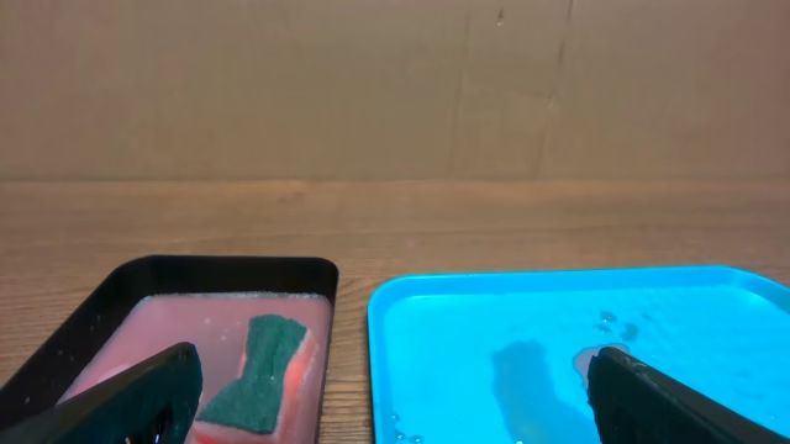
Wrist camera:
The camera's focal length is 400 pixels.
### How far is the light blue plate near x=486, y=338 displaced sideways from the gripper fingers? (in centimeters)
right 7.5

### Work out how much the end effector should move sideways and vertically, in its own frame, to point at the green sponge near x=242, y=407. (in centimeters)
left 9.0; down 13.0

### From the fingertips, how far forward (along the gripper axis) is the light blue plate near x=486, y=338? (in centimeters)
18.5

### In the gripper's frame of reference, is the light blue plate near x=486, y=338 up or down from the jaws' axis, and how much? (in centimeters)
down 15.9

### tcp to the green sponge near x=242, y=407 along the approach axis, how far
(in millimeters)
93

